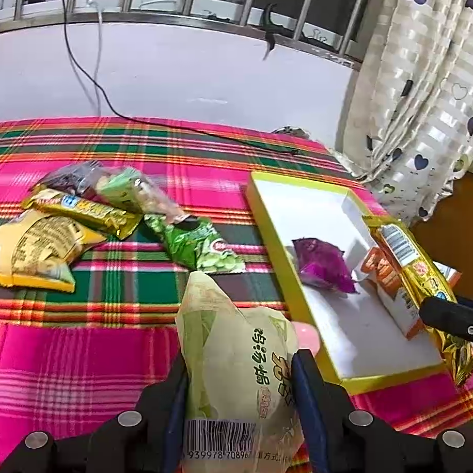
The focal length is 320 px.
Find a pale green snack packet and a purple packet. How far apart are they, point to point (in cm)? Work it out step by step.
Pale green snack packet: pixel (241, 414), depth ≈ 9.2 cm
Purple packet: pixel (321, 268), depth ≈ 27.3 cm
Gap in the image plane ≈ 8.8 cm
Depth gap = 27.3 − 9.2 = 18.1 cm
Straight-line distance = √(gap in the image plane² + depth gap²) = √(8.8² + 18.1²) = 20.1 cm
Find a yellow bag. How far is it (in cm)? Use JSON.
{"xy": [29, 251], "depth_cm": 18.4}
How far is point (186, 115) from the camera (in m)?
0.711
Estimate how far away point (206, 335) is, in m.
0.105
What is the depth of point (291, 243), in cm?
33.9
